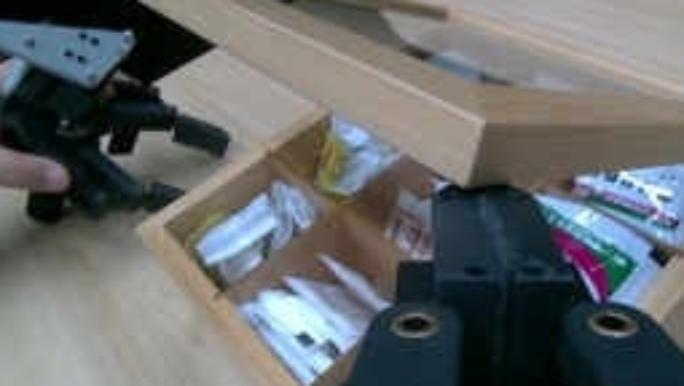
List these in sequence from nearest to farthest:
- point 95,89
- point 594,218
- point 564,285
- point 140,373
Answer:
point 564,285, point 594,218, point 140,373, point 95,89

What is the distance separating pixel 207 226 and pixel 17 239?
9.24 inches

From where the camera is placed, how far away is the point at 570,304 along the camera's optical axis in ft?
0.24

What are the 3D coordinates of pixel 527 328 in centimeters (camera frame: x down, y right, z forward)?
(1.8, 2.4, 7.3)

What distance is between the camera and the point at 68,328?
1.303 feet

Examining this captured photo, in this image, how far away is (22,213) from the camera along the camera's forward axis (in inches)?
19.86

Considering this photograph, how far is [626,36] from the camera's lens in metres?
0.44

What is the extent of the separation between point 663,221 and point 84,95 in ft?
1.11

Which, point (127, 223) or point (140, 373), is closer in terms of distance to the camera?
point (140, 373)

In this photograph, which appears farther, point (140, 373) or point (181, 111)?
point (181, 111)

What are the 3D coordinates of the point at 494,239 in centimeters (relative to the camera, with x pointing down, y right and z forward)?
(0.7, 2.2, 8.4)

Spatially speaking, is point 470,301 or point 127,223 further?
point 127,223

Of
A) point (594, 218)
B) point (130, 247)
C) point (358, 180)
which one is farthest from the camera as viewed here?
point (130, 247)

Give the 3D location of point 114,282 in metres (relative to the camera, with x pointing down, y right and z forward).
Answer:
(0.059, -0.149, 0.414)

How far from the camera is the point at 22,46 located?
35.9 cm

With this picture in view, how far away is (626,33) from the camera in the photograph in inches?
17.51

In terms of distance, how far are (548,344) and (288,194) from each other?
0.26 m

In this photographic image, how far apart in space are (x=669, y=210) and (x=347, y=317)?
0.494 feet

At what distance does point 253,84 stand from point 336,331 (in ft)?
1.12

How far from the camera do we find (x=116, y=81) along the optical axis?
0.45 meters

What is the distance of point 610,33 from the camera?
0.45m

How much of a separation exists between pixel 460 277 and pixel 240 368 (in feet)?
0.92

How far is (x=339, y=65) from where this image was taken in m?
0.14
